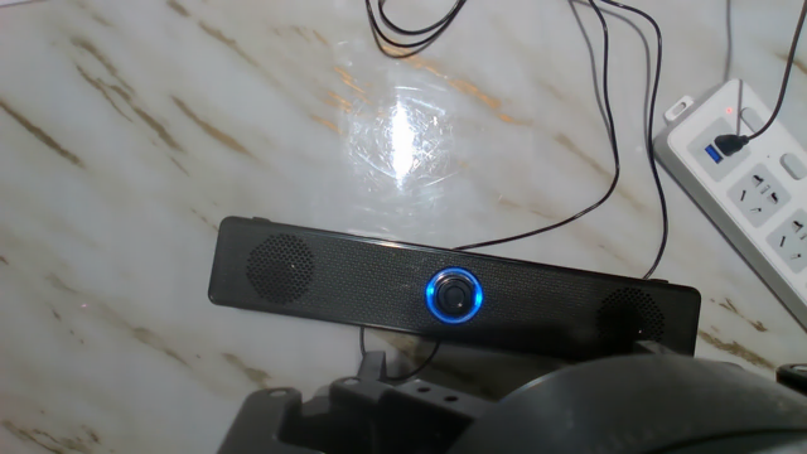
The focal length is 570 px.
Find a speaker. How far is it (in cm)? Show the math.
Location: (481, 300)
Opposite edges: (215, 258), (694, 333)
Apparent size = √((694 - 215)² + (333 - 258)²) = 485 px
True size ≈ 31.2 cm
Distance = focal length × true size / apparent size = 570 × 31.2 / 485 = 36.7 cm
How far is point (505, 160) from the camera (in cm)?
42.6
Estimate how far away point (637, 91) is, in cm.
42.4
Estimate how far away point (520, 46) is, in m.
0.424
